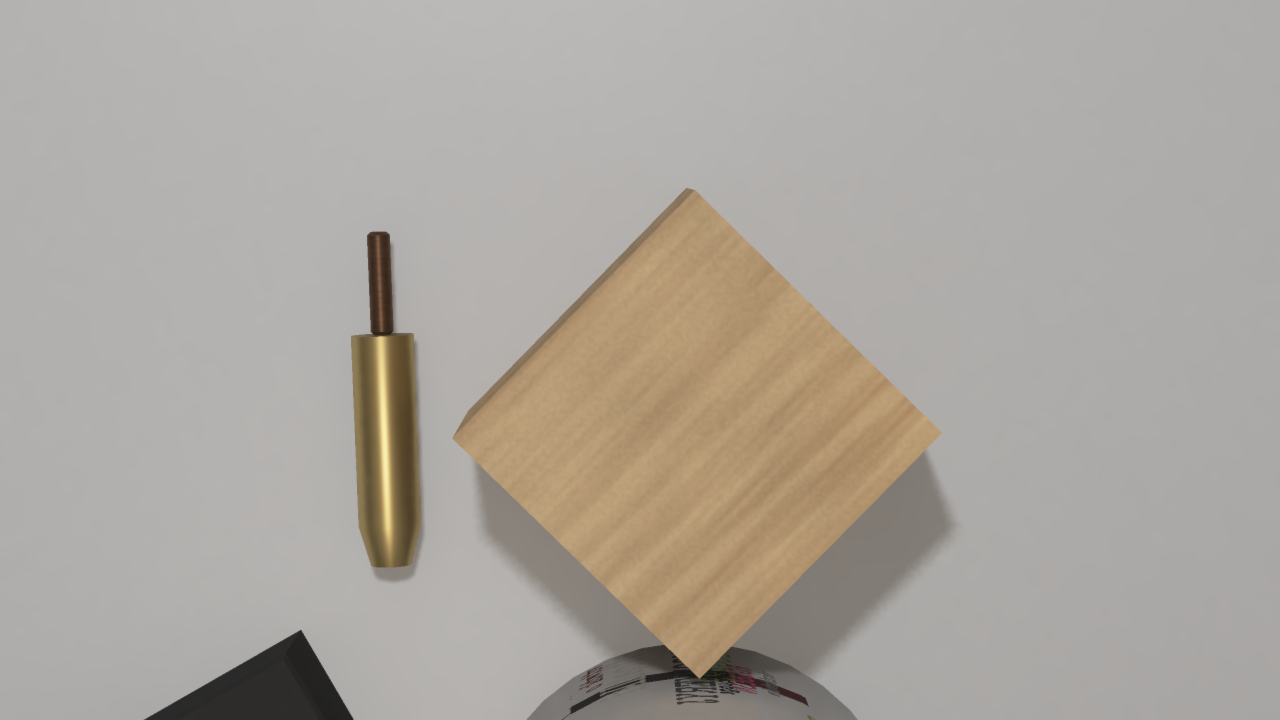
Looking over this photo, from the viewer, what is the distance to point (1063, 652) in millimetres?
542

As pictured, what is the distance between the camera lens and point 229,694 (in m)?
0.514

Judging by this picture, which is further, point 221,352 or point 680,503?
point 221,352

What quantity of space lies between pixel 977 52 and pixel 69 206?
6.36 inches

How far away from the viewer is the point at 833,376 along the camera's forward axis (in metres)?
0.483

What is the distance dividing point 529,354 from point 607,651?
65 millimetres

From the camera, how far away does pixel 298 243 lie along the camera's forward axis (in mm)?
536

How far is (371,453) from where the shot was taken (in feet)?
1.732

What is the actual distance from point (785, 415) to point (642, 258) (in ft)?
0.110

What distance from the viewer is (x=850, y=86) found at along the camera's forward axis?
53.5 centimetres

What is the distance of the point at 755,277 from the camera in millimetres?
482

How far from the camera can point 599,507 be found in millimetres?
484

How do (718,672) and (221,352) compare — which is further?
(221,352)

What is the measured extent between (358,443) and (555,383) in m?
0.060

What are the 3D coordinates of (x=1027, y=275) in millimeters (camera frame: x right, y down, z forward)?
(68, -15, 538)

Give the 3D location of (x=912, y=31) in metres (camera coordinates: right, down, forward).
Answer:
(0.048, -0.058, 0.535)

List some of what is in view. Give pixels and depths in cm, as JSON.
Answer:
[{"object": "plug", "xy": [385, 423], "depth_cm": 52.7}]
